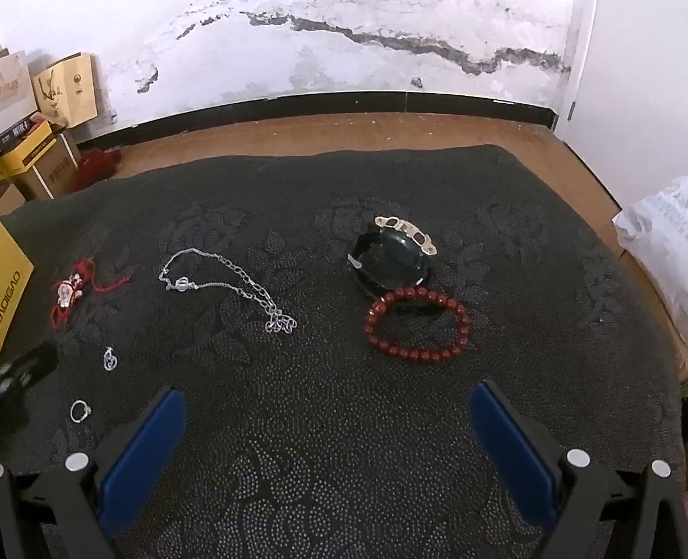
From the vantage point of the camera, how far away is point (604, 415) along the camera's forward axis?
194 mm

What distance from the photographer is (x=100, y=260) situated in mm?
302

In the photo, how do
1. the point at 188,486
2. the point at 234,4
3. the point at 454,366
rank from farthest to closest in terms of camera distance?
the point at 234,4
the point at 454,366
the point at 188,486

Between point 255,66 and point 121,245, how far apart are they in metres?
1.283

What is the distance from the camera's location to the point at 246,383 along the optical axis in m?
0.224

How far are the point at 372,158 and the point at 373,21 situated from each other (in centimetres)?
117.1

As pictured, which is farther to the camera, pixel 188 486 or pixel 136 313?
pixel 136 313

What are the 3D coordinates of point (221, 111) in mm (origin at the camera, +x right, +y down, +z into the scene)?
(-555, -777, 1381)

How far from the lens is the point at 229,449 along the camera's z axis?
0.194 meters

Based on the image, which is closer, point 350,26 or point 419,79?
point 350,26

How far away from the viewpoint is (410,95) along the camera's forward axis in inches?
54.33

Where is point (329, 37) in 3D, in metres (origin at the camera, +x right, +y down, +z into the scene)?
(-0.049, -1.004, 1.171)

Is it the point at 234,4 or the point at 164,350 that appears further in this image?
the point at 234,4

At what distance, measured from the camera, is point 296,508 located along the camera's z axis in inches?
6.74

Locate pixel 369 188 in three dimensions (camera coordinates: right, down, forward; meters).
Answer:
(0.027, -0.097, 0.357)

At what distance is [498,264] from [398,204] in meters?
0.116

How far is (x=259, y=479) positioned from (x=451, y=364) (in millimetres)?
151

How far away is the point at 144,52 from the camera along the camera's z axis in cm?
107.9

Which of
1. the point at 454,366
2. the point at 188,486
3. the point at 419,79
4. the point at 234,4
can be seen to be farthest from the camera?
the point at 419,79

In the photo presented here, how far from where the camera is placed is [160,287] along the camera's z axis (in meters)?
0.278

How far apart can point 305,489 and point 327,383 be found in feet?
0.242

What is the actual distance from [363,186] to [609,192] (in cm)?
137.0

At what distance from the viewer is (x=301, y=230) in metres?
0.317
